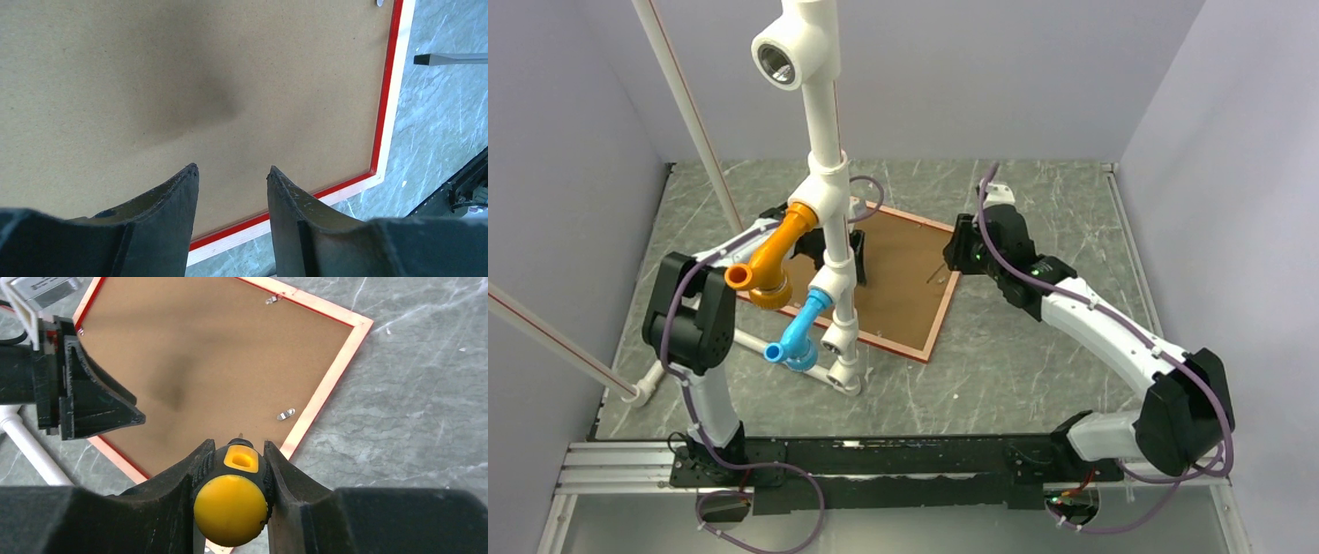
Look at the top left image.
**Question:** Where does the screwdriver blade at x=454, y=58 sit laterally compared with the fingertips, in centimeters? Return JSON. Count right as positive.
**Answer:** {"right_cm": 14.8}

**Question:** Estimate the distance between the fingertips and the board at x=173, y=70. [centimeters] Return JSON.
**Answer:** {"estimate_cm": 7.2}

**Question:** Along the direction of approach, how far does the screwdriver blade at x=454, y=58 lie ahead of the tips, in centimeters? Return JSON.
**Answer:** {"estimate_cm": 6.9}

